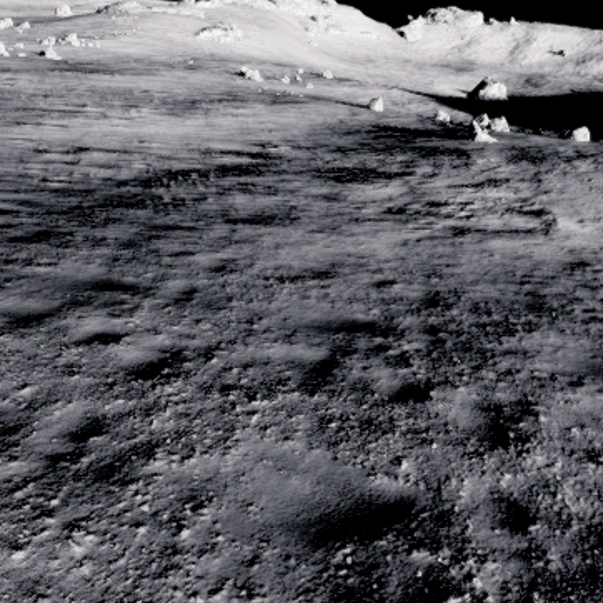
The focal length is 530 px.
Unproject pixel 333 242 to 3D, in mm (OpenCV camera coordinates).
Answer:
(759, -1546, 13450)

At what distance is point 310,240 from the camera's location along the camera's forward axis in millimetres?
13262

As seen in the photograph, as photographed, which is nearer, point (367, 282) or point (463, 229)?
point (367, 282)

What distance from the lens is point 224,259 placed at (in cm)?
1101

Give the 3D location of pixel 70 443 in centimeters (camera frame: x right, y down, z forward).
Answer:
(-225, 135, 513)

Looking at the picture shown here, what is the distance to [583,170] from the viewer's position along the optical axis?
25378 millimetres

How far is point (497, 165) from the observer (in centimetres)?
2601

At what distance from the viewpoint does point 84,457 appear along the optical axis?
16.4 feet

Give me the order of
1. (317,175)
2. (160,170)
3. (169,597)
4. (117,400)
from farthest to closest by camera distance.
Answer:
(317,175) > (160,170) > (117,400) > (169,597)

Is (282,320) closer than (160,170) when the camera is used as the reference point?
Yes

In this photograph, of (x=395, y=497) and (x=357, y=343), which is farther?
(x=357, y=343)

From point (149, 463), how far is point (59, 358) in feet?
7.32

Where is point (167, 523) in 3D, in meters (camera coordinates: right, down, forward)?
(-1.12, 1.78, 4.49)

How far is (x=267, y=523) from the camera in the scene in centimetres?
471

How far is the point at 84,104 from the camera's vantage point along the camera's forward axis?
3031cm

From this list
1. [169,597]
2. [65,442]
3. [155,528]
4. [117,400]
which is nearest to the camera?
[169,597]

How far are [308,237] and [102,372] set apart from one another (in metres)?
8.01

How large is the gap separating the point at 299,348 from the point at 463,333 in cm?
308

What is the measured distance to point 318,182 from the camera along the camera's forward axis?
20.3 metres

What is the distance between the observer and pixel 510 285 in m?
12.2

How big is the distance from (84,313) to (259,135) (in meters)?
23.8

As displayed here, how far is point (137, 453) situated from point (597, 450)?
16.7ft

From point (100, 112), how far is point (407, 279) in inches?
955
